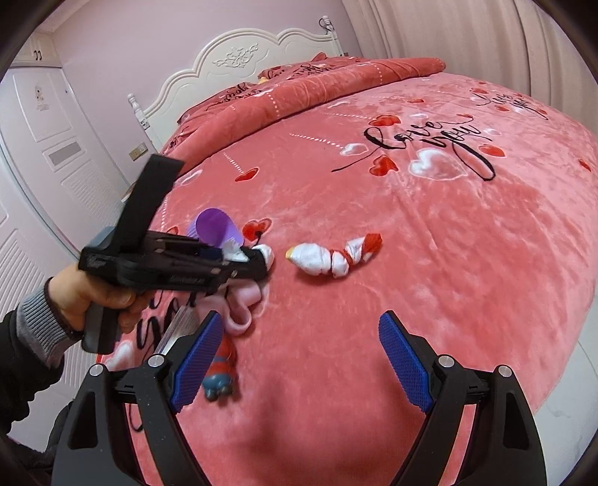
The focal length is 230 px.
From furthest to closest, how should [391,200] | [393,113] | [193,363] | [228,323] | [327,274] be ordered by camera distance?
1. [393,113]
2. [391,200]
3. [327,274]
4. [228,323]
5. [193,363]

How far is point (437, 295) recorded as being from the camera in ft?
0.565

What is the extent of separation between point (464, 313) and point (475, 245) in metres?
0.080

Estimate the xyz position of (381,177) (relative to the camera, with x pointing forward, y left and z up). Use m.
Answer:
(0.310, -0.122, 0.111)

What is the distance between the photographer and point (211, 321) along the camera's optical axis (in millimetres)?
104

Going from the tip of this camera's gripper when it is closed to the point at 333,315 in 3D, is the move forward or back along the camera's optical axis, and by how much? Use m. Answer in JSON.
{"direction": "forward", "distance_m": 0.064}

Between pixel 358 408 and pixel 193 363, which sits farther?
pixel 358 408

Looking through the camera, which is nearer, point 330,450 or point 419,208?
point 330,450

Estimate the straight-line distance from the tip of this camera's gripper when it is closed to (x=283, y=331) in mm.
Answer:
79

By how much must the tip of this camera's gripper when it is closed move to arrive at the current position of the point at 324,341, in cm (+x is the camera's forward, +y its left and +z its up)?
(5.0, -2.1, -3.6)

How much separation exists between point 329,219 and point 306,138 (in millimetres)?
347

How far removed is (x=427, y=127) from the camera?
1.282 feet

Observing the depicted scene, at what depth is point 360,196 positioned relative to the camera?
0.966 feet

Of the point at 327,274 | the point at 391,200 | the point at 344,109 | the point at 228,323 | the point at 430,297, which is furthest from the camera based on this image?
the point at 344,109

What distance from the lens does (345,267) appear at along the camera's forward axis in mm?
207

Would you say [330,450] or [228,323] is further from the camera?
[228,323]

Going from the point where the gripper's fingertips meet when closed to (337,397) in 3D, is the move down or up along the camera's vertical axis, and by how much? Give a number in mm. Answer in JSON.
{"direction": "down", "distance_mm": 71}

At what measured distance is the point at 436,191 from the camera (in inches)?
9.94

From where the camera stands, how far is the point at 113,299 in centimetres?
13.8

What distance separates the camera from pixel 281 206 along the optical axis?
34.0cm

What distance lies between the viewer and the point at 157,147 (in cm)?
152.5

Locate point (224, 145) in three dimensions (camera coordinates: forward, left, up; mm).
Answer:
(738, 265, 390)

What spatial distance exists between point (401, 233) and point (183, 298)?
283mm

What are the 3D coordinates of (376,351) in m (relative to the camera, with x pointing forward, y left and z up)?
(0.160, -0.061, -0.076)

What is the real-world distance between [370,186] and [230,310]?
242 millimetres

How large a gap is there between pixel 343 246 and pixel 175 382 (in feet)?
0.685

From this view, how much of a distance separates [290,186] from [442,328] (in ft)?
1.009
